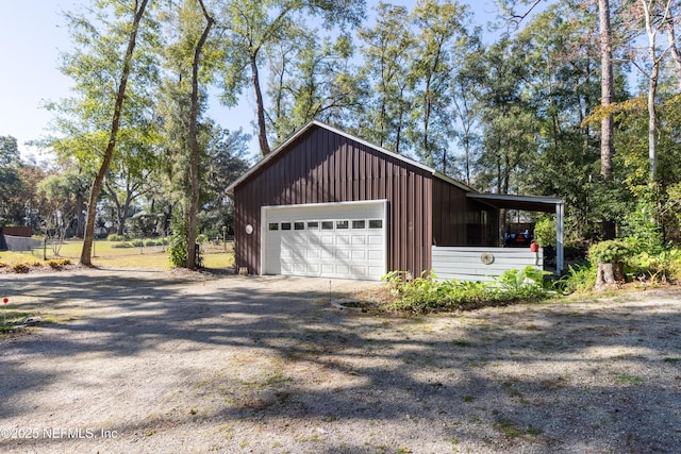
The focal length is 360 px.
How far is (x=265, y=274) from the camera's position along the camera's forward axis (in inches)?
468

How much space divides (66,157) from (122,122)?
255cm

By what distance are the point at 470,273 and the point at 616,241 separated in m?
2.85

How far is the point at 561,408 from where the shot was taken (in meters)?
2.72

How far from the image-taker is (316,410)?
112 inches

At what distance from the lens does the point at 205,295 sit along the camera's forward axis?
27.6ft

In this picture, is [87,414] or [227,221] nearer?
[87,414]

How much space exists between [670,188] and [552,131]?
15.3 metres

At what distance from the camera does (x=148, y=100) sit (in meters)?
15.0

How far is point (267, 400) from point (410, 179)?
749 cm

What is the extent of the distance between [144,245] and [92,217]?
1600 cm

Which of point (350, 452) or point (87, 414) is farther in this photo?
point (87, 414)

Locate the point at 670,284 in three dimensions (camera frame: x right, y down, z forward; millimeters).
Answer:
(6051, 1052, 6582)

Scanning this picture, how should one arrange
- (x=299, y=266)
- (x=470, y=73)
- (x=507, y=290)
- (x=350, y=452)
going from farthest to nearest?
1. (x=470, y=73)
2. (x=299, y=266)
3. (x=507, y=290)
4. (x=350, y=452)

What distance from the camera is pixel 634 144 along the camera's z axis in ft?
40.7

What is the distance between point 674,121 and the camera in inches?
470

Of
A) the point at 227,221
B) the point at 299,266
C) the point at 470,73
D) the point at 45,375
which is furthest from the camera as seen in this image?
the point at 227,221

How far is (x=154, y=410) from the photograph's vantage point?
2926 millimetres

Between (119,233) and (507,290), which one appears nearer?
(507,290)

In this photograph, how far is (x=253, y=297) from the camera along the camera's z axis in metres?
8.03

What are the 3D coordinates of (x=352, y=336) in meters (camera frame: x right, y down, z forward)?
(0.17, 1.49, 4.89)

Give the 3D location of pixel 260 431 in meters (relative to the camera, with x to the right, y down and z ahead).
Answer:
(-0.57, 1.46, 2.57)

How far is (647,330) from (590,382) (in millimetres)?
2036
